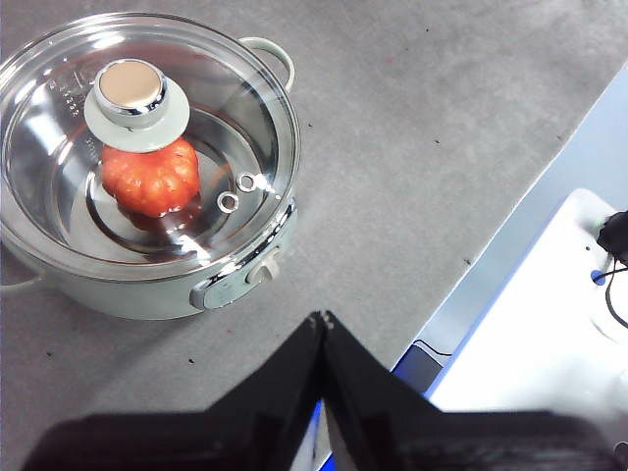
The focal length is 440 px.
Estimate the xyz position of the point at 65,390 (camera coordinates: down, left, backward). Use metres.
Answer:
(0.136, 0.226, -0.396)

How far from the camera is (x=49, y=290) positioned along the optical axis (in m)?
0.424

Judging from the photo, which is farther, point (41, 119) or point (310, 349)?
point (41, 119)

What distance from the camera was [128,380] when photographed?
408 mm

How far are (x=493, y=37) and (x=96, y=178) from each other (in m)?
0.570

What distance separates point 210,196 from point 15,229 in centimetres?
18.6

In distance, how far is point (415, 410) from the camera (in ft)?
0.257

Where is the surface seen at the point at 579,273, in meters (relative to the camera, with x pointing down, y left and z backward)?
(0.044, -0.304, -0.528)

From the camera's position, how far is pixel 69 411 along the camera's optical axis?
1.281 ft

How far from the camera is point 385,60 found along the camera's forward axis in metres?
0.606

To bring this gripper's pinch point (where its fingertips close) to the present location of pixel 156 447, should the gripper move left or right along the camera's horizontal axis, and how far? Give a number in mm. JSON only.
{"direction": "left", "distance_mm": 19}

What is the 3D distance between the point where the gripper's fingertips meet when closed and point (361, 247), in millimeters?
368

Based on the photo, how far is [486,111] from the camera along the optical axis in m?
0.603

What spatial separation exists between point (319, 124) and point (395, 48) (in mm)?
174

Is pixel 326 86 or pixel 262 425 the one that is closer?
pixel 262 425

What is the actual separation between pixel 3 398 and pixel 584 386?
563mm

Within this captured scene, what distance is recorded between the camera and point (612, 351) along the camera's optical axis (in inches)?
19.61

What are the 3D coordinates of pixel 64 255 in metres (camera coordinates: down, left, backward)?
(0.014, 0.178, -0.311)

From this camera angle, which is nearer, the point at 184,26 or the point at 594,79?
the point at 184,26

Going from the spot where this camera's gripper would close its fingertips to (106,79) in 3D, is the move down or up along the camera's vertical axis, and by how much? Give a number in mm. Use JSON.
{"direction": "up", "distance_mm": 131}

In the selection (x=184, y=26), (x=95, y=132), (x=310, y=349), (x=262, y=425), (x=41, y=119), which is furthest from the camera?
(x=184, y=26)

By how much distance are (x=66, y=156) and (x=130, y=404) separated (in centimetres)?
22.8

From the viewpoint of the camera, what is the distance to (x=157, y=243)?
16.23 inches

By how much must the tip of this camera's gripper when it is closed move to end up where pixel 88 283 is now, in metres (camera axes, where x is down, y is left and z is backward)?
(0.007, 0.166, -0.188)

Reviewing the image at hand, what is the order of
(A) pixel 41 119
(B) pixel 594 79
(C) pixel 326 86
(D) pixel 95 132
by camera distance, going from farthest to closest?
1. (B) pixel 594 79
2. (C) pixel 326 86
3. (A) pixel 41 119
4. (D) pixel 95 132

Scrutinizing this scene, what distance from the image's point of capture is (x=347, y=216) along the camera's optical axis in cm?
51.0

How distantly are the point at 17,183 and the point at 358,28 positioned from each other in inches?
18.46
